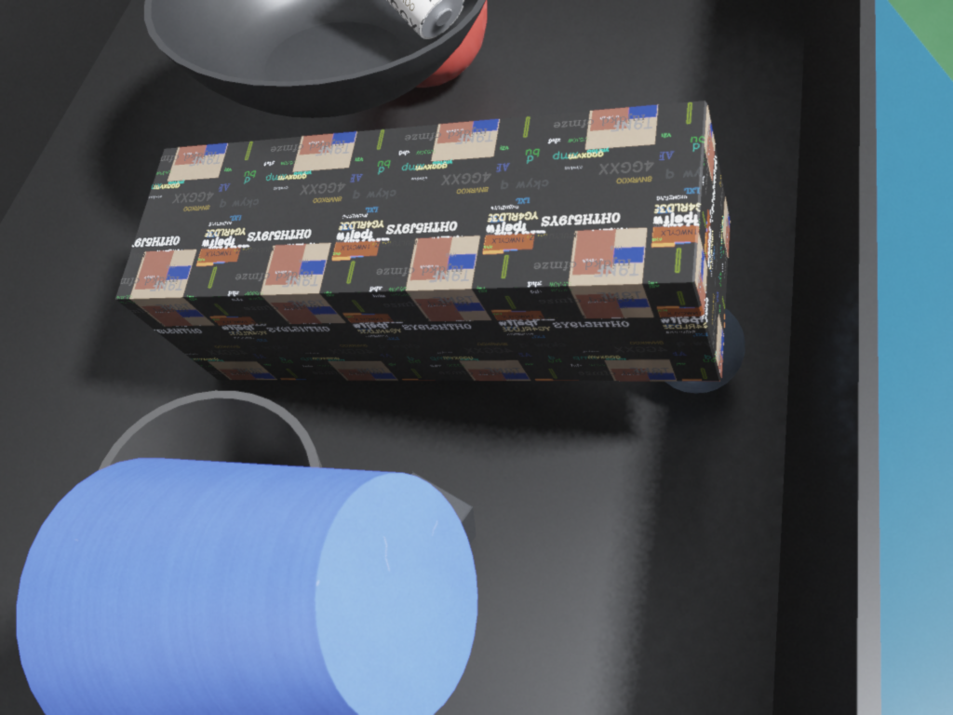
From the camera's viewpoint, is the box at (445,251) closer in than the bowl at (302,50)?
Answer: yes
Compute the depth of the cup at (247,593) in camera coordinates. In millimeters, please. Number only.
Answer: 222
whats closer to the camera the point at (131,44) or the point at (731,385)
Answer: point at (731,385)
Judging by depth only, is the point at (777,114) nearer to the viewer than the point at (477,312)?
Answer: no
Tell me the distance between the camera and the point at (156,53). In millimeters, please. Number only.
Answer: 585
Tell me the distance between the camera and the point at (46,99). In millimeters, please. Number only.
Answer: 542
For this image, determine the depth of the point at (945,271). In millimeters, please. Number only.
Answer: 480
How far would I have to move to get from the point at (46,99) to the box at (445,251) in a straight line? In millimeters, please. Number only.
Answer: 300
